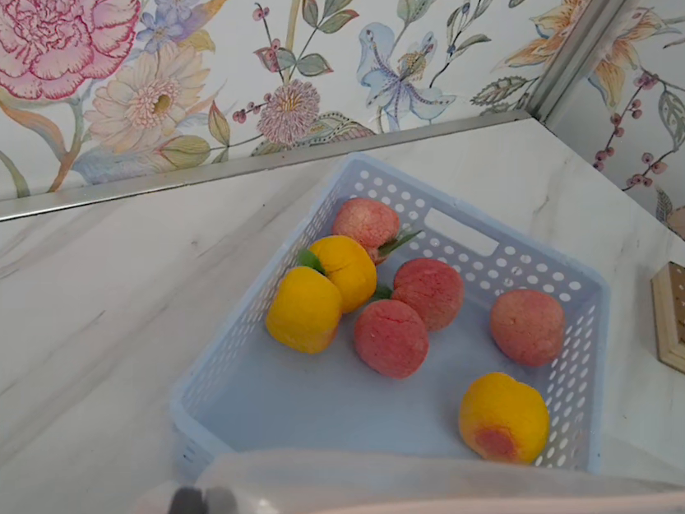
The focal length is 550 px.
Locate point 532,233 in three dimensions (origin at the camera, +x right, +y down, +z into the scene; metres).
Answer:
(0.208, -0.030, 0.722)

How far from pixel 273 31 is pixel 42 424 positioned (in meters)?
0.422

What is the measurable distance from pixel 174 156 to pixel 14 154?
17.7cm

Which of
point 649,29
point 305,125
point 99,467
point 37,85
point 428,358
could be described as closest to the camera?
point 99,467

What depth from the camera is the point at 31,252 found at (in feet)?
1.496

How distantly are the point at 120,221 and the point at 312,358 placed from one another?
222mm

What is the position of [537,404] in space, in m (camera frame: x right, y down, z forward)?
(0.136, 0.100, 0.474)

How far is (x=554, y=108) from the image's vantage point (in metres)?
0.975

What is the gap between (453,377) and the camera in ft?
1.745

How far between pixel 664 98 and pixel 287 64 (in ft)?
1.756

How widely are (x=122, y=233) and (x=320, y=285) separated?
7.99 inches

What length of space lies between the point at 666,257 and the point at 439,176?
0.271 meters

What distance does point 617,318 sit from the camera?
2.197ft

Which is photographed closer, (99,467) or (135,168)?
(99,467)

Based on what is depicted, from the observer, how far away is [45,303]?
0.432m

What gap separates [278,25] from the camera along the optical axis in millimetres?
574

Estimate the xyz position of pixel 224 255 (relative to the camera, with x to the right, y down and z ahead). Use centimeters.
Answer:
(-11.9, -0.2, 53.7)

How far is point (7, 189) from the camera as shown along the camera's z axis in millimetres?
486

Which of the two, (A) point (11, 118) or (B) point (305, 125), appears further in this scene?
(B) point (305, 125)

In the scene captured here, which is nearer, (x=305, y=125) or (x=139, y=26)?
(x=139, y=26)

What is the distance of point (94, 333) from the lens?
434 mm

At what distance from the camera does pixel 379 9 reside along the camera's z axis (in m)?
0.655

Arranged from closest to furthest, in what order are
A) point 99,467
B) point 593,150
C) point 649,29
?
point 99,467
point 649,29
point 593,150
